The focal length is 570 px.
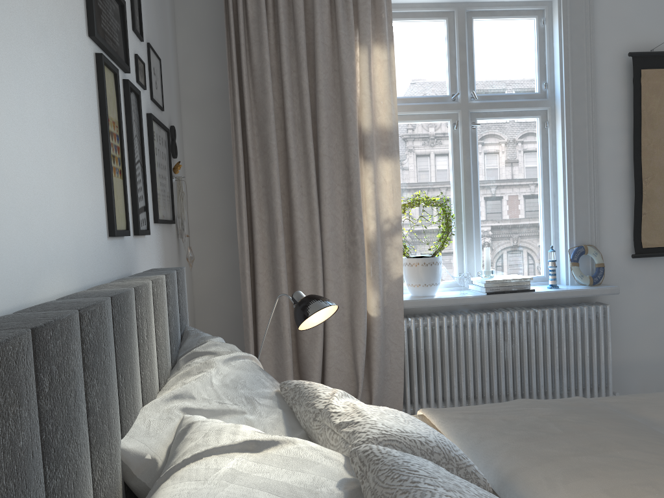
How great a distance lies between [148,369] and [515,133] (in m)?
2.67

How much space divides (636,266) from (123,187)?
283 cm

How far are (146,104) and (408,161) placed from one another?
155cm

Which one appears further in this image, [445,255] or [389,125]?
[445,255]

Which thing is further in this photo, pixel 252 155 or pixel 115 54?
pixel 252 155

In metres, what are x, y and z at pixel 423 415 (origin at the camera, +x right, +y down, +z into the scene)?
(0.30, 0.51, 1.87)

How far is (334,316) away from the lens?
9.32 feet

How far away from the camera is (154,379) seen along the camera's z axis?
1.33 meters

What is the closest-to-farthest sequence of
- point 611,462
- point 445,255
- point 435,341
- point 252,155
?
point 611,462
point 252,155
point 435,341
point 445,255

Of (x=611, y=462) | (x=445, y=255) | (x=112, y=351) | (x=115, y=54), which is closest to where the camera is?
(x=112, y=351)

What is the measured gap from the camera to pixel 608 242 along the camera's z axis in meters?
3.25

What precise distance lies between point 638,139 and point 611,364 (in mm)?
1256

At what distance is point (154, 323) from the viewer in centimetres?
137

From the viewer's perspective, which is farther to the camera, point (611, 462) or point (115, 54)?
point (115, 54)

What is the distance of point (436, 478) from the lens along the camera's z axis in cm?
91

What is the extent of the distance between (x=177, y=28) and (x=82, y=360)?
2.52 m

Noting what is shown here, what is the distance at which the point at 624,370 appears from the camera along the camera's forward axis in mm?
3298

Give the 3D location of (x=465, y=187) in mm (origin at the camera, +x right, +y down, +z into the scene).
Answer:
(752, -407, 3229)

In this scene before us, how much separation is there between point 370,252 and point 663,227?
1730 millimetres

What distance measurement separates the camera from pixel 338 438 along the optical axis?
127 cm

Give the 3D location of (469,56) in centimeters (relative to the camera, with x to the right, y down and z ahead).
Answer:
(77, -114, 322)

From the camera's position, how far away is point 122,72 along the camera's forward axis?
6.06ft

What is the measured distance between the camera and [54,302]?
0.99 meters
